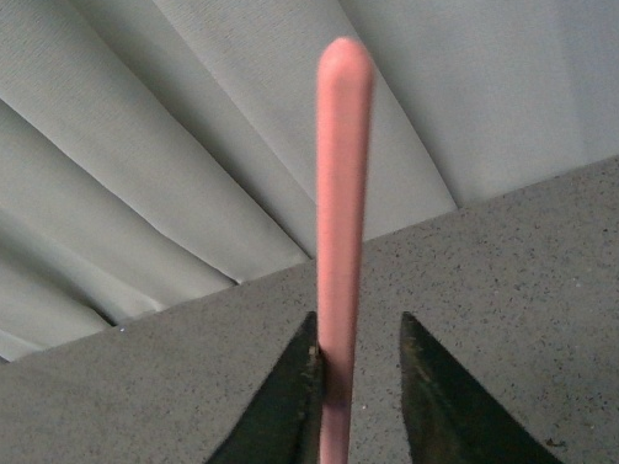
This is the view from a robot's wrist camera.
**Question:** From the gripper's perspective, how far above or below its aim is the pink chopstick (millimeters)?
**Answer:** up 52

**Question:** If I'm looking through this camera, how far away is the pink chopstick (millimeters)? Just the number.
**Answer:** 62

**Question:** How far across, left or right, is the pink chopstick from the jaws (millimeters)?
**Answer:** left 3

